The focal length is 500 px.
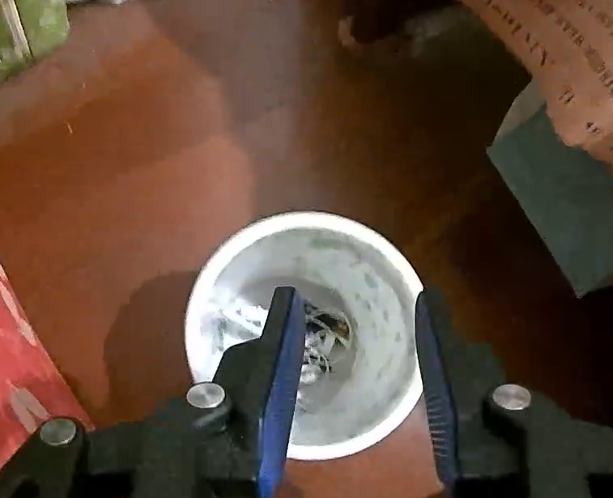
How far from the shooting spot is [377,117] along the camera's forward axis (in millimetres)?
613

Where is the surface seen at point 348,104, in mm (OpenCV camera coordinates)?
(52, -182, 610)

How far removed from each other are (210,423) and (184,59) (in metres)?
0.59

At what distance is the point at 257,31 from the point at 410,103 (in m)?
0.23

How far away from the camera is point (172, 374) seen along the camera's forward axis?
506 millimetres

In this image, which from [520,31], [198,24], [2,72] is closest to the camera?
[520,31]

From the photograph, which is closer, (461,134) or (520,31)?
(520,31)

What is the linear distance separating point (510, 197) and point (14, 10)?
0.67m

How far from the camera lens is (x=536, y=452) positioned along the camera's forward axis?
0.06 metres

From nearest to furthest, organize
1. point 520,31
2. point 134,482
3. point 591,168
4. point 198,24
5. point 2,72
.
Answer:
point 134,482, point 520,31, point 591,168, point 2,72, point 198,24

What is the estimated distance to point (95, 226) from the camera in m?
0.53

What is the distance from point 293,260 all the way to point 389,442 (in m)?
0.24

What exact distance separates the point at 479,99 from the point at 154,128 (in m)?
0.44

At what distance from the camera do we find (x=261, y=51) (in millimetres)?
610

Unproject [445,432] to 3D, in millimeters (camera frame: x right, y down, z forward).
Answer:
(22, 31, 75)

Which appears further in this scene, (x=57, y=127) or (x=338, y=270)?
(x=57, y=127)

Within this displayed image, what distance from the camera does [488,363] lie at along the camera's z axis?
88mm

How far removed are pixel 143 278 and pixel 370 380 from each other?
26.2 cm

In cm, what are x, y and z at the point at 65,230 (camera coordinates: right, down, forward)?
(-27.4, -1.3, 51.9)

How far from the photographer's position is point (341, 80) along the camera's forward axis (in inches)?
24.29

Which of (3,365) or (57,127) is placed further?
(57,127)

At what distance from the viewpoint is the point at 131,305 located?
0.52 meters

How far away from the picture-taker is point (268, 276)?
1.702ft
